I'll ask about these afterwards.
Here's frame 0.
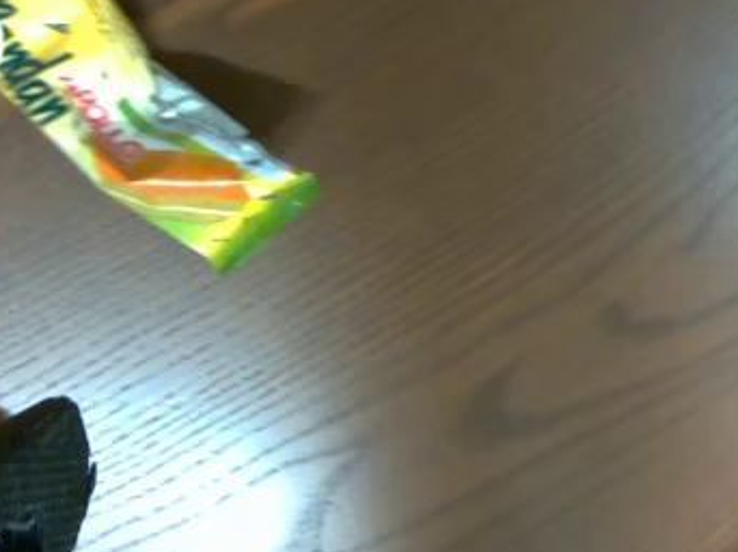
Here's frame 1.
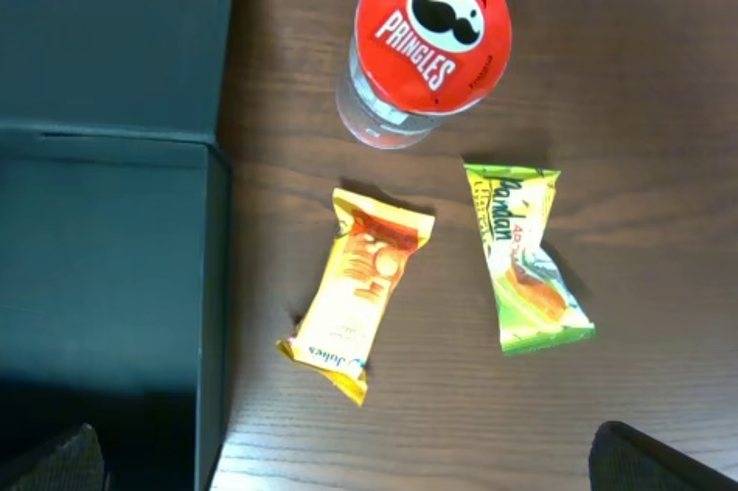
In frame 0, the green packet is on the left.
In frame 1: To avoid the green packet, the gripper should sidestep left.
